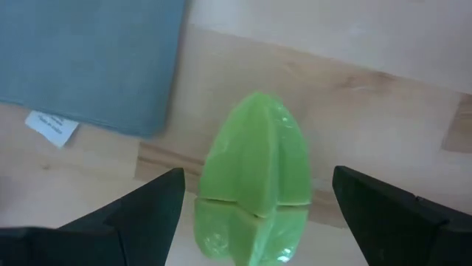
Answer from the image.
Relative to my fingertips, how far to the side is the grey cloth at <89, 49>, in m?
left by 0.077 meters
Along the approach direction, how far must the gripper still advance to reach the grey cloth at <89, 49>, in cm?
roughly 1.7 centimeters
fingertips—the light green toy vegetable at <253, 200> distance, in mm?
roughly 17 millimeters
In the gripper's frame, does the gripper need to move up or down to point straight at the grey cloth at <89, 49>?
up
